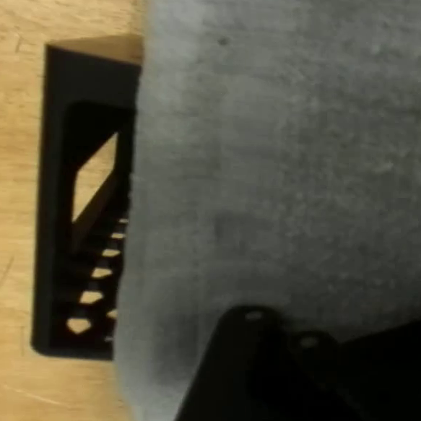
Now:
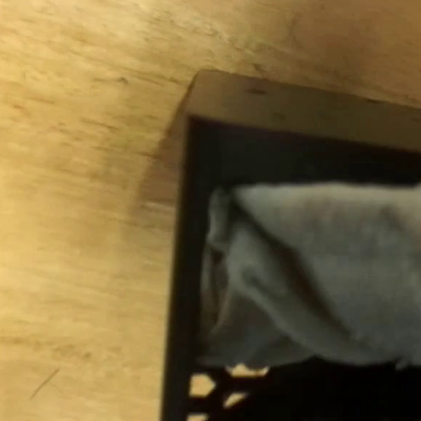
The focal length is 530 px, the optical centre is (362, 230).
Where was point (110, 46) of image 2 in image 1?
out of view
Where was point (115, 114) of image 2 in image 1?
out of view
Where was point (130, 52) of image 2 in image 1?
out of view
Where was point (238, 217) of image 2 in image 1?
moved
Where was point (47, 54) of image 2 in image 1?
out of view
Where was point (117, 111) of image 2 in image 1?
out of view
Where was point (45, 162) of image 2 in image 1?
out of view
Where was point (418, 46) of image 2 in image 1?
out of view
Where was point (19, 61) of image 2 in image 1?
out of view
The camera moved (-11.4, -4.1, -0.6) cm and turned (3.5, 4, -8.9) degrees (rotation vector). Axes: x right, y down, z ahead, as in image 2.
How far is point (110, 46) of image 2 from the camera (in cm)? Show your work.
Match in image 1: out of view, so can't triangulate
Depth ≈ 19.9 cm
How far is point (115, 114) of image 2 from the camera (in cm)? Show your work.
Match in image 1: out of view, so can't triangulate
Depth ≈ 20.8 cm
